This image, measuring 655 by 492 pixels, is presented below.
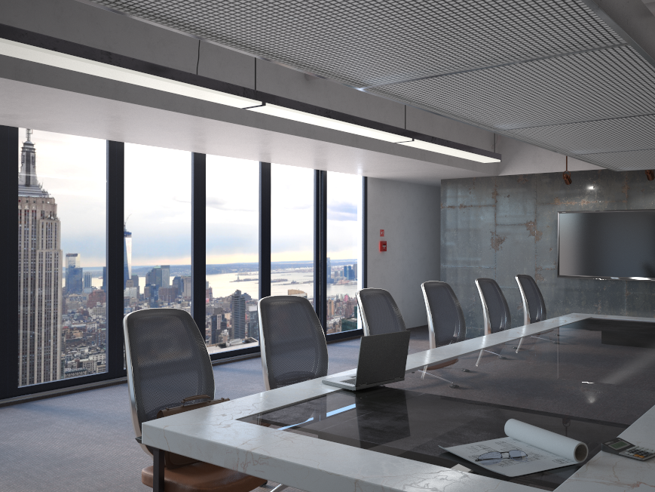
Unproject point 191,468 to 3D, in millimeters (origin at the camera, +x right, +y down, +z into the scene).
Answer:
(-630, 1026, 3117)

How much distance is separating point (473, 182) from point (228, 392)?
220 inches

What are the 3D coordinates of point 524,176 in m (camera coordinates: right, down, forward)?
(2.98, -1.04, 9.98)

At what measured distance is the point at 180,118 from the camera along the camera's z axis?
5640mm

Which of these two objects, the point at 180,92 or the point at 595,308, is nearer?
the point at 180,92

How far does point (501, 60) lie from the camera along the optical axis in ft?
9.70

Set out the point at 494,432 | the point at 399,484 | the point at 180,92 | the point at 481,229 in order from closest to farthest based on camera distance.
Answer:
the point at 399,484 < the point at 494,432 < the point at 180,92 < the point at 481,229

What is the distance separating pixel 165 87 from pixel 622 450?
3200 mm

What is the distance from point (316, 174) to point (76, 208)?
3887mm

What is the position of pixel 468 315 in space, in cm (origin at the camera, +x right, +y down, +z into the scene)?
(224, 111, 1057)

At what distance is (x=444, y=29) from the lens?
2.54 metres

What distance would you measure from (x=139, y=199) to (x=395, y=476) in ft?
19.4

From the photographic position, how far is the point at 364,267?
10.7m

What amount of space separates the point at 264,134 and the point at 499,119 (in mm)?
2728

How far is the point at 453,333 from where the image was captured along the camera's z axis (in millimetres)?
5687

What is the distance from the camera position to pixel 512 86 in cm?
346

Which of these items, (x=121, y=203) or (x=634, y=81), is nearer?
(x=634, y=81)

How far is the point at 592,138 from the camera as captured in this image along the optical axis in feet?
16.9

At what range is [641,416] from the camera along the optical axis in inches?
112

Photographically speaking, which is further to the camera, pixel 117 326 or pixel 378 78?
pixel 117 326

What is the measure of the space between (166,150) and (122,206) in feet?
2.92

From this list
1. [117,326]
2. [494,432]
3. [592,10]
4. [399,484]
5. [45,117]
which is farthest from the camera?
[117,326]

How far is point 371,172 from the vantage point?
9.86m
